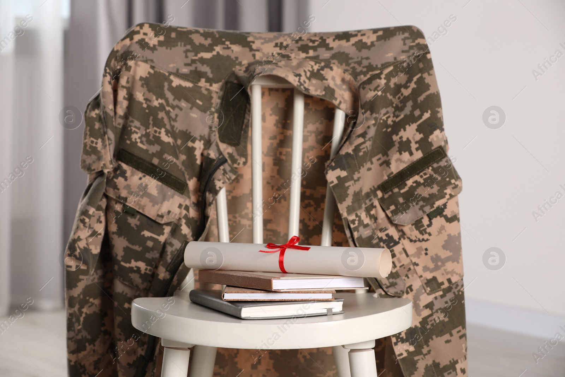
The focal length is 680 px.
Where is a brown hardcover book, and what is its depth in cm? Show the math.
Location: (279, 281)
Endpoints: (198, 276), (363, 284)
Span in pixels = sqrt((363 - 198)^2 + (284 - 276)^2) = 165 px
True span ≈ 22.9 cm
Distance = focal length * true span / span in pixels = 680 * 22.9 / 165 = 94.4 cm
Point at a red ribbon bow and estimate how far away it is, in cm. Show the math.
Location: (284, 248)
Endpoints: (260, 252), (309, 246)
Span in pixels = sqrt((309 - 260)^2 + (252 - 246)^2) = 49 px
True span ≈ 7.1 cm
Distance = focal length * true span / span in pixels = 680 * 7.1 / 49 = 98.5 cm
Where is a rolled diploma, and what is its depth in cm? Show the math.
Location: (291, 259)
Endpoints: (184, 254), (391, 263)
Span in pixels = sqrt((391 - 184)^2 + (263 - 254)^2) = 207 px
True span ≈ 29.3 cm
Distance = focal length * true span / span in pixels = 680 * 29.3 / 207 = 96.3 cm
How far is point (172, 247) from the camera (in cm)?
119.9
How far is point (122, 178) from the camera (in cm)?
118.3
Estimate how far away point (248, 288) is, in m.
0.936
